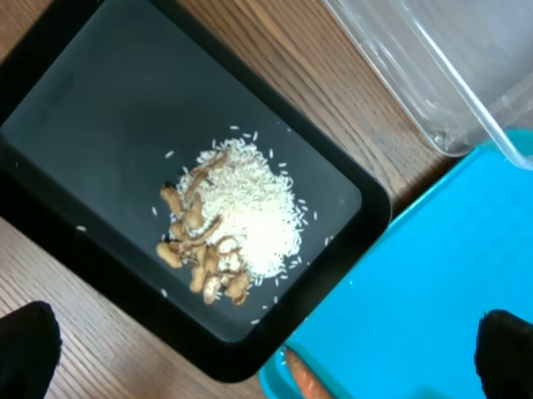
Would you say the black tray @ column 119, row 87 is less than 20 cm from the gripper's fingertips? Nope
